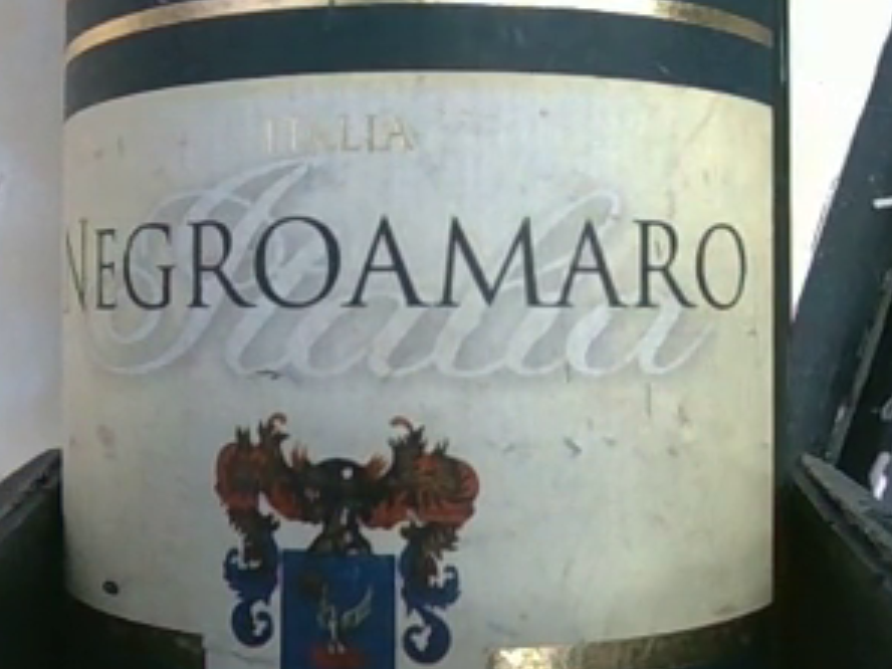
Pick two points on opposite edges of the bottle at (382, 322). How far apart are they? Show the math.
Physical span ~ 6.5 cm
Edge pixels: (64, 322), (782, 322)
Span in the image = 782 - 64 = 718 px
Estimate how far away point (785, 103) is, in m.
0.121
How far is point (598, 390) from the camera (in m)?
0.104
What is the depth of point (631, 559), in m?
0.105
